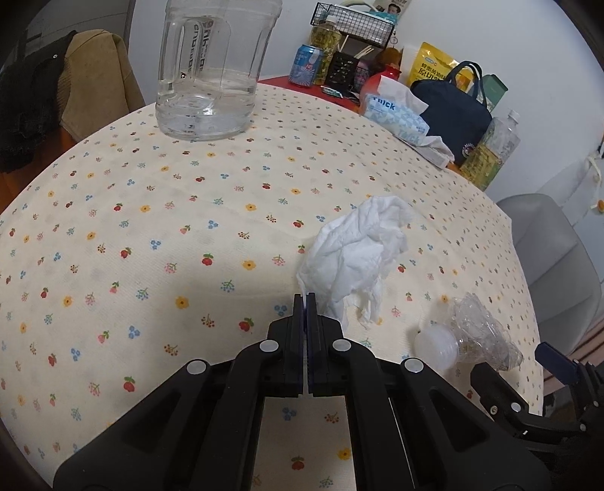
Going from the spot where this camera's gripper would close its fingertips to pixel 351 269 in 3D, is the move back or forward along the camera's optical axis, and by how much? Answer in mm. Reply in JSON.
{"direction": "back", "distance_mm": 23}

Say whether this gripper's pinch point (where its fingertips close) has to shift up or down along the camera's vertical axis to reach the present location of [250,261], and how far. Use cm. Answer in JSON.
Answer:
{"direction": "up", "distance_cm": 2.3}

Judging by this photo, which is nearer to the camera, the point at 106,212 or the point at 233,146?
the point at 106,212

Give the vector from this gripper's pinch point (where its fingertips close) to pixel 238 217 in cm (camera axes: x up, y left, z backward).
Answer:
(5.2, 4.5, -3.2)

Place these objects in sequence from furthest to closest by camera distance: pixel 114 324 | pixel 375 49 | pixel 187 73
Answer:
pixel 375 49, pixel 187 73, pixel 114 324

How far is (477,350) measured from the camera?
0.362 feet

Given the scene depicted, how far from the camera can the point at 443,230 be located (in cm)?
24.2

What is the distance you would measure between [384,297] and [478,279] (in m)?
0.156

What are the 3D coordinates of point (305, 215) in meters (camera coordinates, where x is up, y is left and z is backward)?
(0.021, -0.003, -0.185)

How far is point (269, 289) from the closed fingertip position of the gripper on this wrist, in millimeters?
21

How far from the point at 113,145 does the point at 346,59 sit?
69.2cm

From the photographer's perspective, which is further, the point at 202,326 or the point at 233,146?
the point at 233,146

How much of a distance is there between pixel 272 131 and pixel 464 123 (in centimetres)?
49.4

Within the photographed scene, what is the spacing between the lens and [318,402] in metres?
0.100

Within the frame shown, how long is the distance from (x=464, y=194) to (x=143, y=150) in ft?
1.694

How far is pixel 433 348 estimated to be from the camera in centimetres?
11.7

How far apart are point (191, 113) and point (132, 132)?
0.085m

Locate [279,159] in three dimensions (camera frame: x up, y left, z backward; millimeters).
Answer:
(84, 23, -227)

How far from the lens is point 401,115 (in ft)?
1.276

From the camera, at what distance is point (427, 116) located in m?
0.451

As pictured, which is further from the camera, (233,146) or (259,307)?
(233,146)

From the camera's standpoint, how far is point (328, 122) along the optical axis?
0.344m

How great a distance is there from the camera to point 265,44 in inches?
7.06

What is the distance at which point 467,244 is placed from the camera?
24.5cm

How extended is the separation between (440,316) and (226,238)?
0.176m

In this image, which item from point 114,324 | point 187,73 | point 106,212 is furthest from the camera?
point 187,73

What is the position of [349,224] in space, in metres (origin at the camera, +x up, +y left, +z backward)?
(0.009, -0.025, -0.120)
